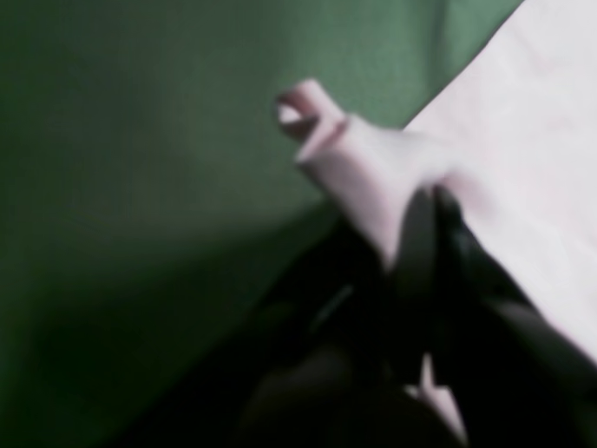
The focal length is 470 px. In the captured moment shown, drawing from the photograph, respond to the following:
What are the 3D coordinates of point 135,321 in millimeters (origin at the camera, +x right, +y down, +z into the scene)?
(-56, 35, 181)

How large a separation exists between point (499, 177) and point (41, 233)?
180mm

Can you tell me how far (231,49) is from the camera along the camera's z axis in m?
0.19

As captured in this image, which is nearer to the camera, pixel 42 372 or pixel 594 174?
pixel 42 372

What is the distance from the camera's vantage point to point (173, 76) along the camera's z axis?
0.621 feet

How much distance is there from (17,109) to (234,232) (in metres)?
0.08

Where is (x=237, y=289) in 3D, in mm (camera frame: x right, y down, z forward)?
(-22, 25, 188)

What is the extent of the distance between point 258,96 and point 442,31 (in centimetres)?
9.1

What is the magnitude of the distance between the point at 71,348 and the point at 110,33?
11.0cm

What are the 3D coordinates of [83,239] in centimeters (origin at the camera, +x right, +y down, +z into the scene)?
(-7.1, 0.6, 18.1)

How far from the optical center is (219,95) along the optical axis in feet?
0.63

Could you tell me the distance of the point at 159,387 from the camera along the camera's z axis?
18.1cm

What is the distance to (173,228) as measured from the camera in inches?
7.33

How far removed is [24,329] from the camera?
6.91 inches

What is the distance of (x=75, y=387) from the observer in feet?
0.58

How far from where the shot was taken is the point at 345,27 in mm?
203

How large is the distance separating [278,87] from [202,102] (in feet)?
0.10

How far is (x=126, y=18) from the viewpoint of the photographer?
0.19 metres

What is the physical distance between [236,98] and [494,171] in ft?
0.38
